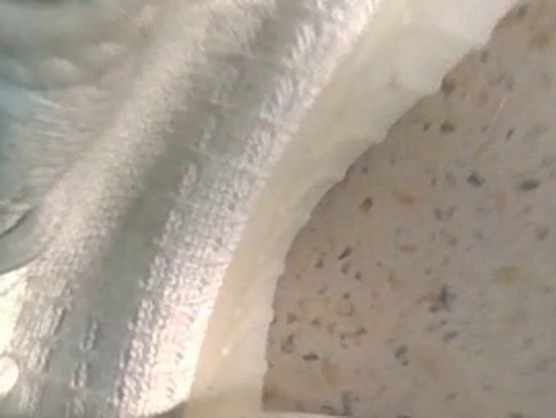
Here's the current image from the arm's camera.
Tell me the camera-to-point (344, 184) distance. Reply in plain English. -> Its depth is about 14.3cm.
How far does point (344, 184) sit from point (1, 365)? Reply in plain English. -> ~6.6cm
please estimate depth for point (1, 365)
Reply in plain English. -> It's about 11.1cm away.
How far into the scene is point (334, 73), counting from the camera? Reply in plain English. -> It's about 10.4cm away.
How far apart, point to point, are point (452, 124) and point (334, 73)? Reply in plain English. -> 3.8cm
